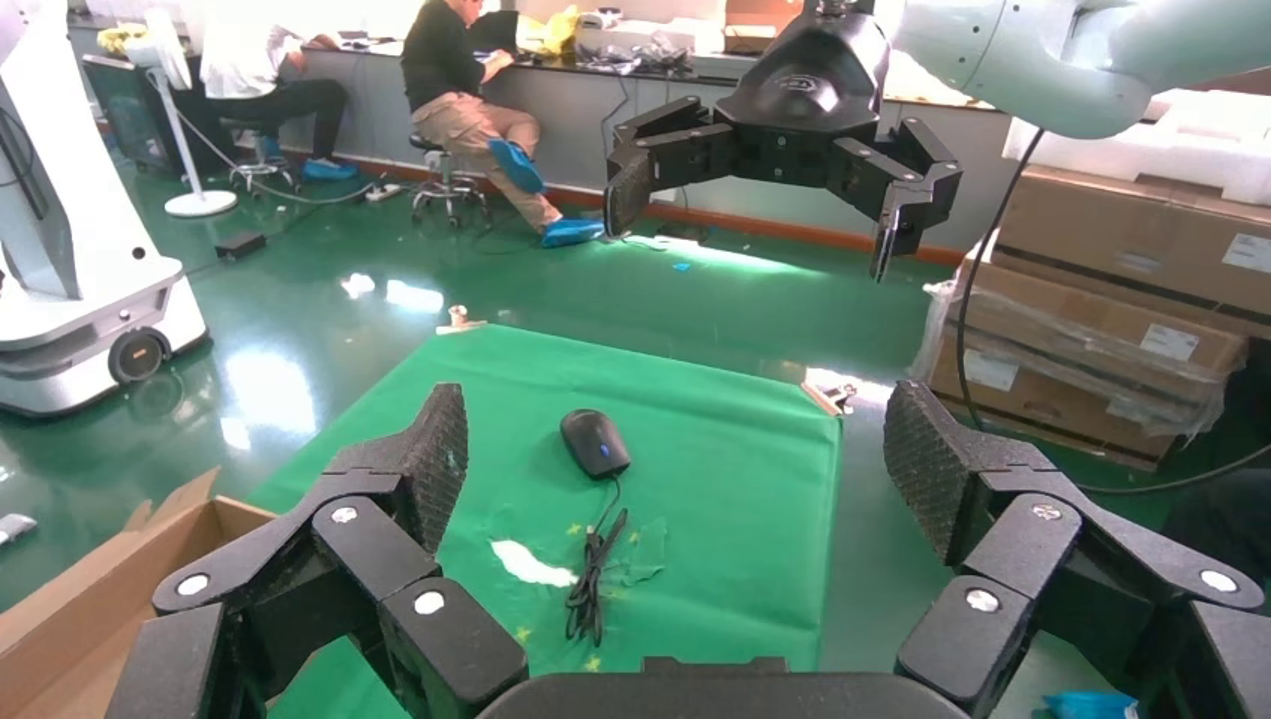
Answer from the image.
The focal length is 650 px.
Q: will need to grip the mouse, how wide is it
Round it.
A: Approximately 6 cm
